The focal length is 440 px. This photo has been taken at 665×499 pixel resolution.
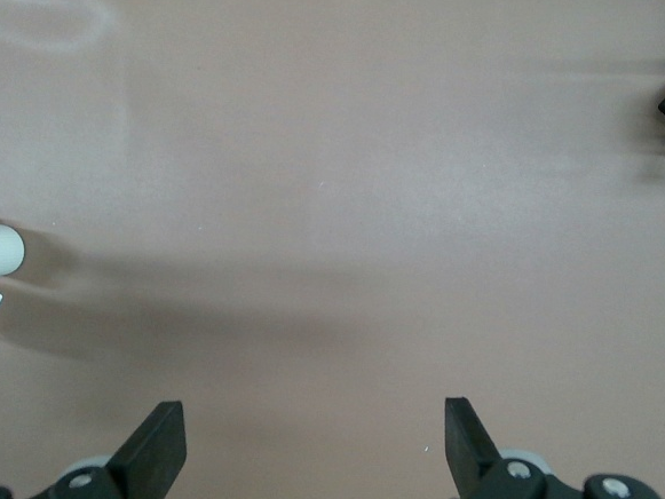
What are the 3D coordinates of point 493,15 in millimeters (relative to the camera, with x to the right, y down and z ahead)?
(212, -307, 567)

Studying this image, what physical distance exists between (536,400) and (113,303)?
618 mm

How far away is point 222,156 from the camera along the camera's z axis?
627mm

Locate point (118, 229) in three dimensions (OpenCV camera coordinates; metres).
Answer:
(-0.313, -0.029, 0.655)

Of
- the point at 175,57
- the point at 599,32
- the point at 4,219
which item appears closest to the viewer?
the point at 599,32

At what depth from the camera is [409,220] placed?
1.968 ft

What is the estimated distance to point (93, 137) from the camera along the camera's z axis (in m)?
0.650

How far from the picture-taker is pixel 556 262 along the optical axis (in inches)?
22.75

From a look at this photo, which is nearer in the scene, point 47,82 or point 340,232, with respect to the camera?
point 340,232

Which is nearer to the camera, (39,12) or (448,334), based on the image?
(448,334)

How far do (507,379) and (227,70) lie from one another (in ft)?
1.891

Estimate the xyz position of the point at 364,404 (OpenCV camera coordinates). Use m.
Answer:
(0.045, 0.219, 0.625)

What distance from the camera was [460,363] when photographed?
603 millimetres

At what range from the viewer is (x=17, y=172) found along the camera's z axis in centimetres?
66.8

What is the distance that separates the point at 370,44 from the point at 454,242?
0.290 metres

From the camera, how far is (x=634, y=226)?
56.2cm

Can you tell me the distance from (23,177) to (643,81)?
875 mm

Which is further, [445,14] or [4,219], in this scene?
[4,219]

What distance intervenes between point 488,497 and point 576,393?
591 millimetres

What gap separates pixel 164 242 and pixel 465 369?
1.516 feet

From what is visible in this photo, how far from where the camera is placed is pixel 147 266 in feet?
2.142

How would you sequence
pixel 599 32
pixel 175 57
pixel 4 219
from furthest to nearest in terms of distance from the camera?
1. pixel 4 219
2. pixel 175 57
3. pixel 599 32

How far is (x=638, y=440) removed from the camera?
579 millimetres
